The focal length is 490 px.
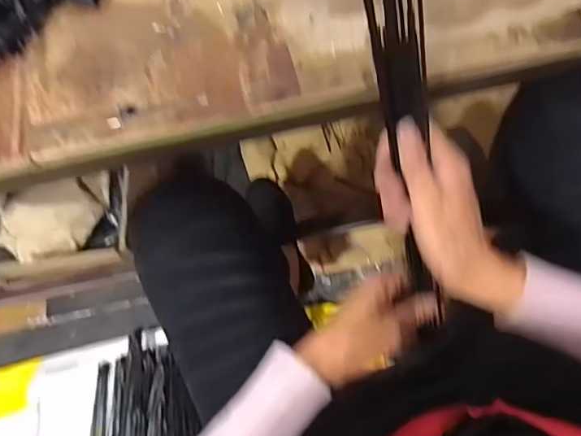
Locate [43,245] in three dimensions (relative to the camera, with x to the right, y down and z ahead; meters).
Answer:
(-0.404, 0.040, 0.924)

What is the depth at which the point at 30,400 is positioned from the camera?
1.11 meters

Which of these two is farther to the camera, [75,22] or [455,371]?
[455,371]

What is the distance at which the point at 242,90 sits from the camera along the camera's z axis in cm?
38.0

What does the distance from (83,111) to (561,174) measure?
402 millimetres

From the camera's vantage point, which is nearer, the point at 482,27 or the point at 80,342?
the point at 482,27

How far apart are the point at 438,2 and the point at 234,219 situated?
0.26m

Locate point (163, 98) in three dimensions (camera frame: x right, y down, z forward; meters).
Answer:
(-0.094, -0.093, 0.392)

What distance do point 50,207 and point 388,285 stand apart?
0.68 m

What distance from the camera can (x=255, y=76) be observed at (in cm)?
38.2

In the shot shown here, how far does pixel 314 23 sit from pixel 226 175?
777 mm

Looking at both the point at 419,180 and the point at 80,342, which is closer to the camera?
the point at 419,180

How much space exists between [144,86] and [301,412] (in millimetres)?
274

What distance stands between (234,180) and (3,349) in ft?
1.88

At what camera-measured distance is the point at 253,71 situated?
1.256ft

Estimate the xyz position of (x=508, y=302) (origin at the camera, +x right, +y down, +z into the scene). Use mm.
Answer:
(154, 59, 329)

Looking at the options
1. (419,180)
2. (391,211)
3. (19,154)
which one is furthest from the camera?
(19,154)

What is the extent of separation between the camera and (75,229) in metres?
0.93

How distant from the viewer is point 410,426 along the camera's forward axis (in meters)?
0.43

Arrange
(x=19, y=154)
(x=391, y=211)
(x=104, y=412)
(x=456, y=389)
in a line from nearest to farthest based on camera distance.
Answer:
(x=391, y=211) < (x=19, y=154) < (x=456, y=389) < (x=104, y=412)

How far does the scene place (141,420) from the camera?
3.409 feet

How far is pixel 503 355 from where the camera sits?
0.46 m

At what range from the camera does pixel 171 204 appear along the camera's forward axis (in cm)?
45.2
